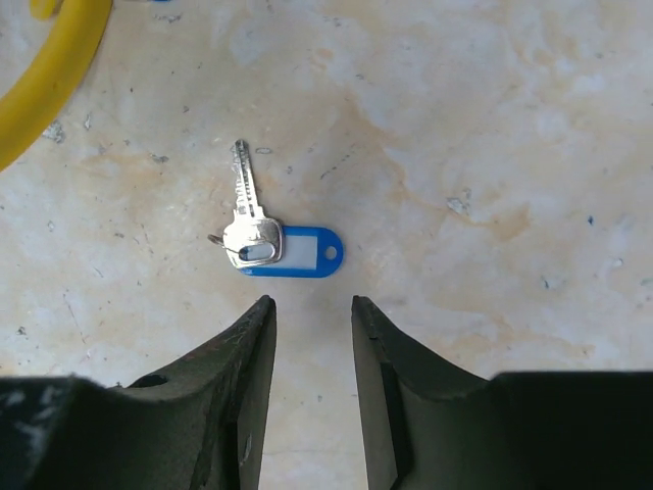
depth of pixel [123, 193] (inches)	6.5
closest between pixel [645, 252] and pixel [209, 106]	pixel [209, 106]
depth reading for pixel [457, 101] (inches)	6.5
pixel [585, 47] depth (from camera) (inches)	6.4
